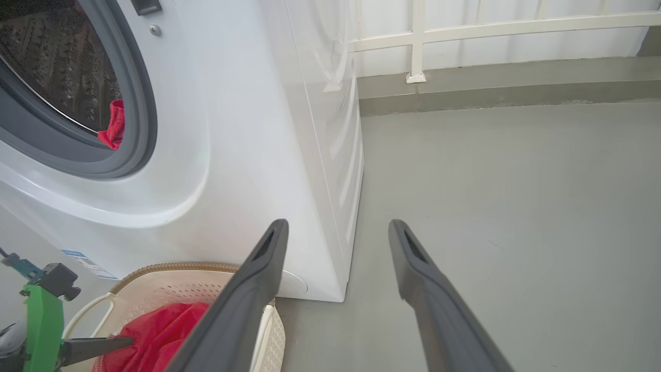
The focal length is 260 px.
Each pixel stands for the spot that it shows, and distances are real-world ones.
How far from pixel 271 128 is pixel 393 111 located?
0.91 metres

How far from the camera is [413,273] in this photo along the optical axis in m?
0.08

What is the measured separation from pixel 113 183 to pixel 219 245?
0.17 m

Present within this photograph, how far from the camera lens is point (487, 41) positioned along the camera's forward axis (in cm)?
101.0

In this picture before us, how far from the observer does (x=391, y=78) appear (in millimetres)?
1108

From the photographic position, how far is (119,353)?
34.0 cm

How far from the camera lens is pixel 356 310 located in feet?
1.55

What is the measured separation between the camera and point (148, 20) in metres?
0.20

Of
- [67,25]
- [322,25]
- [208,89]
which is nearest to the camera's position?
[208,89]

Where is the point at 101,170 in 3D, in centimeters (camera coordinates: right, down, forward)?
(-30.7, -4.9, 33.7)

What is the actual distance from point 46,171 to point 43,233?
20.9cm

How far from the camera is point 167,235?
38.7 cm

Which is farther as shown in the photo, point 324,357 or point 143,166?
point 324,357

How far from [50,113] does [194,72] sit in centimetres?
36.8

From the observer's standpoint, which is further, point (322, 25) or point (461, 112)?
point (461, 112)

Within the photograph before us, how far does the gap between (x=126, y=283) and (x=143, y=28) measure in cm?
40.3

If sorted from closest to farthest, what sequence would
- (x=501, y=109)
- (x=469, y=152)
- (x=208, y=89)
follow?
(x=208, y=89) < (x=469, y=152) < (x=501, y=109)

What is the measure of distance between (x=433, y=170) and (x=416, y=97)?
39.5cm

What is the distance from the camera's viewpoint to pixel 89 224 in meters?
0.41

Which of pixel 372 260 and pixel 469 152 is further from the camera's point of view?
pixel 469 152

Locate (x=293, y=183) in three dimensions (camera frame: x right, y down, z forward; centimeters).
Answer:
(-3.8, -2.5, 26.9)

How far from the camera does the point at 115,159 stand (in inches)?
12.45

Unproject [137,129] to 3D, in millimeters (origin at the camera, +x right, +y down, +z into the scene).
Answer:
(-211, -84, 275)
